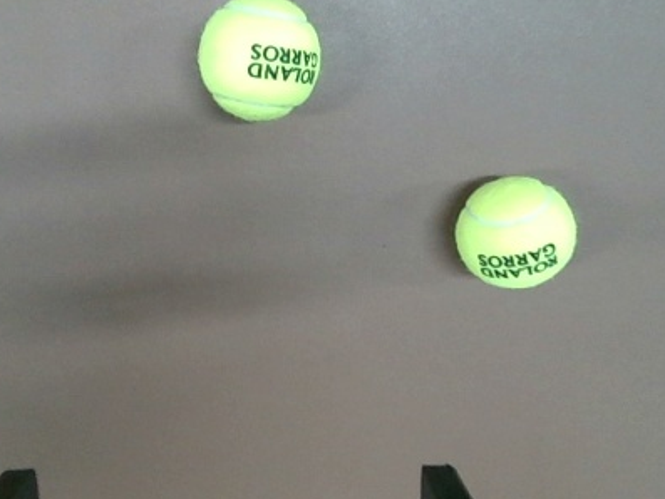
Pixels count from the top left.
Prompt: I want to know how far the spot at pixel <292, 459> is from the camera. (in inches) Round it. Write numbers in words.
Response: Nineteen inches

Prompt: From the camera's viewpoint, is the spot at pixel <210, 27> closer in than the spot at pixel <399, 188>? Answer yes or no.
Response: Yes

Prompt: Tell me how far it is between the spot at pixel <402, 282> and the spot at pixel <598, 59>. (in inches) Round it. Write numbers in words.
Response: Seven inches

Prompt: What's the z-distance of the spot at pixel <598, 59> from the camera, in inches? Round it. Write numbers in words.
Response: Sixteen inches

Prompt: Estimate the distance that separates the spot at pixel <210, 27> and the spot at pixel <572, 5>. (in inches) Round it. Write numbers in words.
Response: Eight inches

